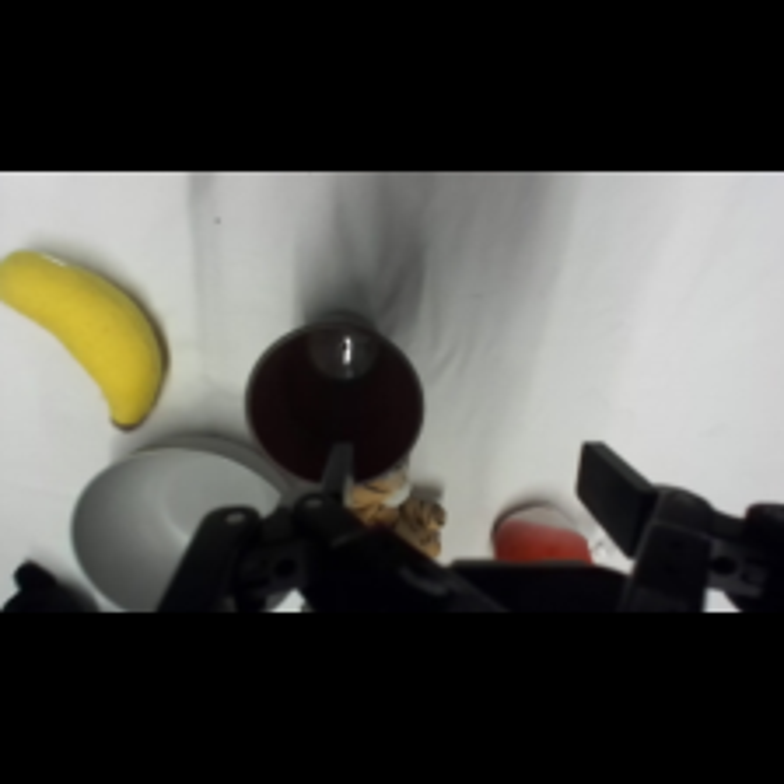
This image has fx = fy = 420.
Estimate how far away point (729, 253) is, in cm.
33.3
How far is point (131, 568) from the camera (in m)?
0.359
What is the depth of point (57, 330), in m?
0.289
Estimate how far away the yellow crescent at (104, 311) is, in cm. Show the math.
Physical size ≈ 5.6 cm
Edge pixels: (66, 345), (129, 290)
Size in the image = √((129 - 66)² + (345 - 290)²) = 84 px
Distance = focal length · physical size / size in the image = 420 · 5.6 / 84 = 28.0 cm
